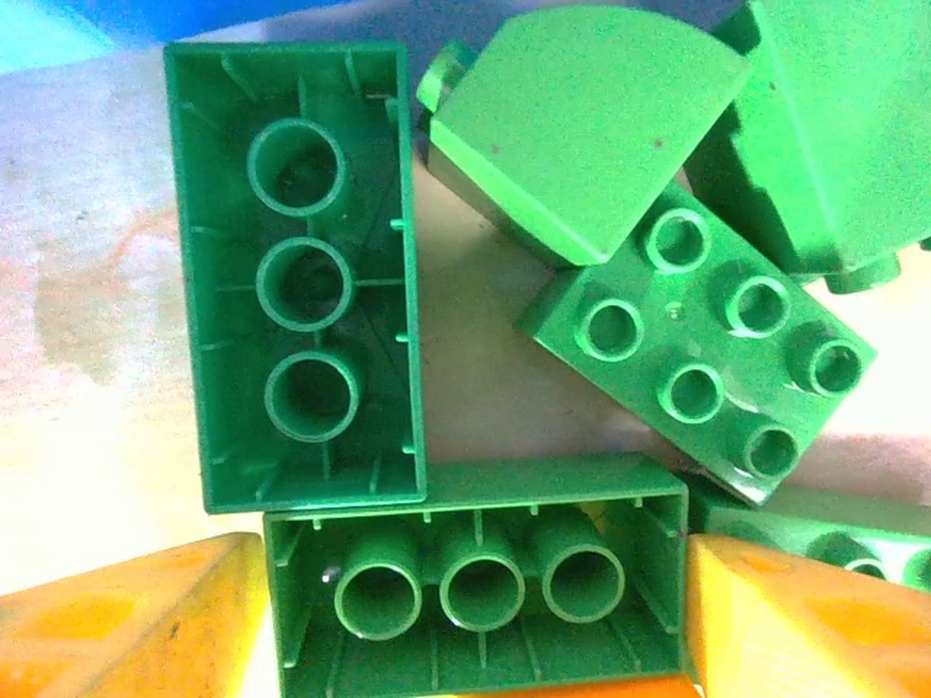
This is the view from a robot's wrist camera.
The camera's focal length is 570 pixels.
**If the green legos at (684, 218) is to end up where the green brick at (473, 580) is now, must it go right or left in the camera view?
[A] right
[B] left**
B

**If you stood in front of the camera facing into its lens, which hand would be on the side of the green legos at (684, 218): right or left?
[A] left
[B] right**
A

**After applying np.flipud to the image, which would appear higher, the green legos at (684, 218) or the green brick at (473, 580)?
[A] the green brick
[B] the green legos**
A

